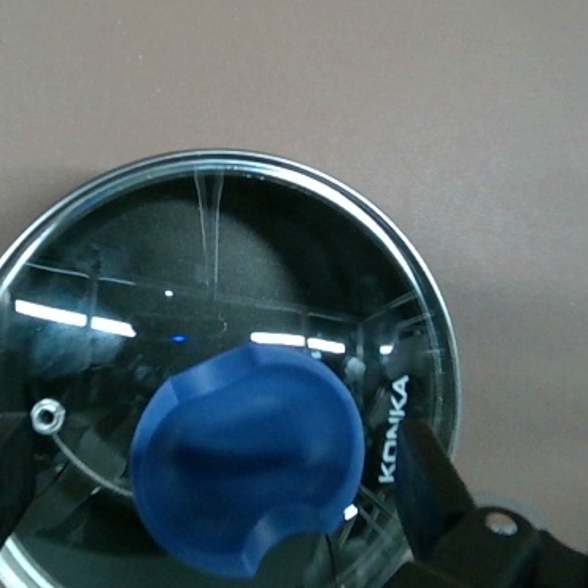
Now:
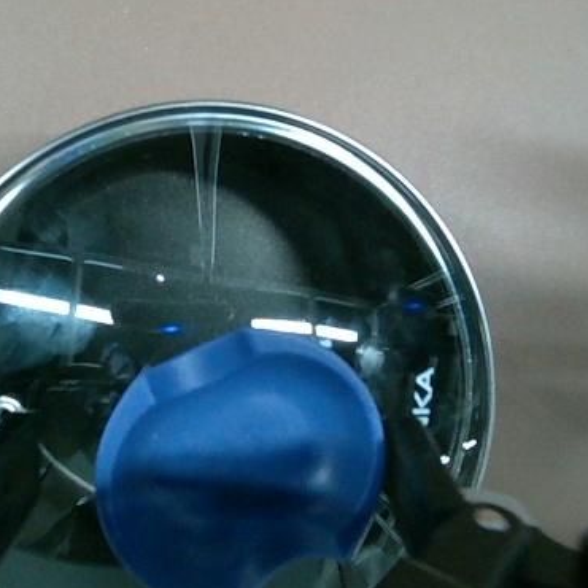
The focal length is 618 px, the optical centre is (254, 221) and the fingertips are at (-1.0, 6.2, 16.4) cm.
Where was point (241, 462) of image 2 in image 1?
[249, 453]
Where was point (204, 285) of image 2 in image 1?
[208, 301]
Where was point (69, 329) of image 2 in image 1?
[102, 342]
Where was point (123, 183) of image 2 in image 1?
[136, 211]
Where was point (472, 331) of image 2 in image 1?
[442, 344]
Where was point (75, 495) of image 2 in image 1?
[89, 487]
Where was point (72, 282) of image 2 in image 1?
[91, 296]
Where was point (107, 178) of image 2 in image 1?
[124, 207]
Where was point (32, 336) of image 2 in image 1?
[70, 348]
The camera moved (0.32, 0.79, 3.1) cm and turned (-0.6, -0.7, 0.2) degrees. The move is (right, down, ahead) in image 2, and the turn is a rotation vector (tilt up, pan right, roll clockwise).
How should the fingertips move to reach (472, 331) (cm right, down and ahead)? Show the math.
Same point in image 1: (442, 344)
Lens distortion: small
With the camera's turn undone = (442, 344) rotated by (0.6, 0.7, -0.2) degrees = (450, 337)
Parallax in x = 450 - 472 = -22 px
Pixels from centre = 450 - 254 = 196 px
Depth = (focal length * move right - pixels from centre * move ahead) / parallax = (618 * 0.32 - 196 * 3.1) / (-22) = (197.76 - 607.6) / (-22) = -409.84 / (-22) = 18.6 cm
Right of the camera = (x - centre x) * depth / focal length = (472 - 254) * 18.6 / 618 = 6.6 cm
Down from the camera = (y - centre y) * depth / focal length = (331 - 221) * 18.6 / 618 = 3.3 cm
Offset = (right, down, depth) - fingertips = (6.6, 3.3, 18.6) - (-1.0, 6.2, 16.4) = (7.6, -2.9, 2.2) cm
Between the fingers? no
